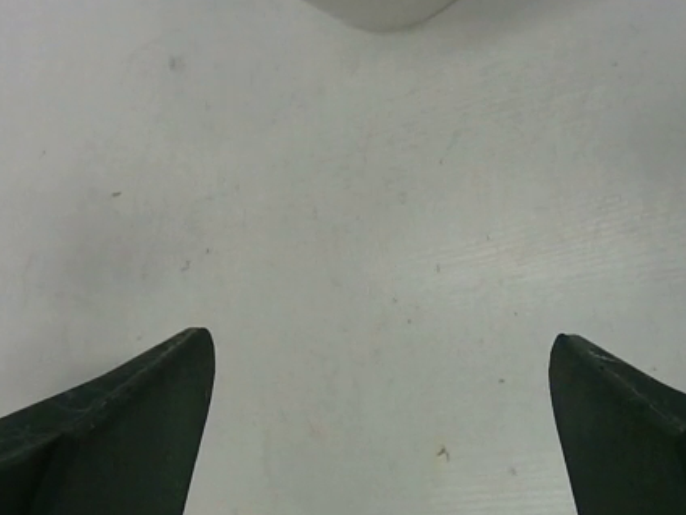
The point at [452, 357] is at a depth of 0.396 meters.
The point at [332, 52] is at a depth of 0.463 meters.
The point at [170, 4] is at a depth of 0.564 meters.
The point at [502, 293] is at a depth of 0.380 meters.
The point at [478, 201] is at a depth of 0.393 meters.
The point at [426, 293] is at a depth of 0.409 meters.
